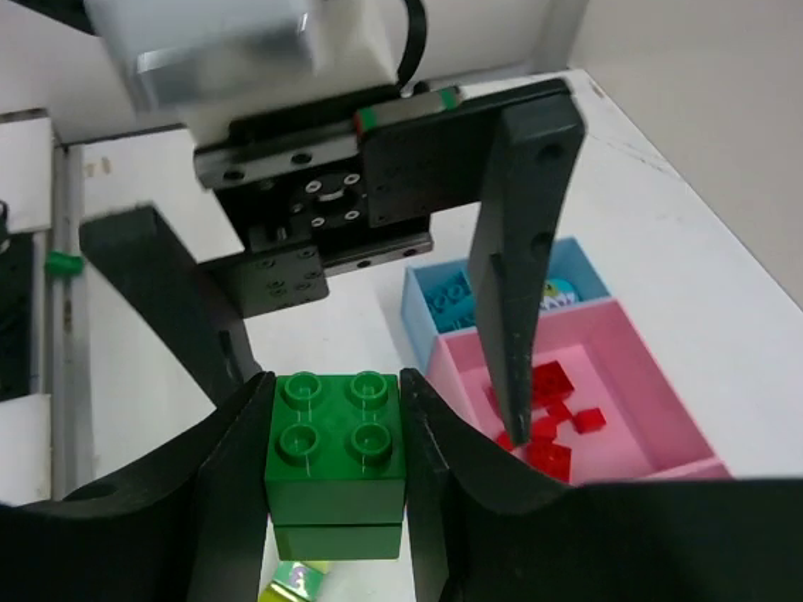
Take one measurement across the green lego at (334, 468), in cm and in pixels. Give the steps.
True span ≈ 3.6 cm
Endpoints: (333, 376), (336, 525)
Span in the image = √((336 − 333)² + (525 − 376)²) = 149 px
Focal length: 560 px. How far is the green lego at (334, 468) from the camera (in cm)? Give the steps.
Depth = focal length × true span ÷ span in the image = 560 × 3.6 ÷ 149 = 13.5 cm
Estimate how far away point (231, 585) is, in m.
0.09
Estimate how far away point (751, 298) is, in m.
0.58
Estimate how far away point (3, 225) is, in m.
0.46
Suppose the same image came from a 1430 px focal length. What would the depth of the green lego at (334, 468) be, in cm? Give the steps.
Depth = focal length × true span ÷ span in the image = 1430 × 3.6 ÷ 149 = 34.6 cm
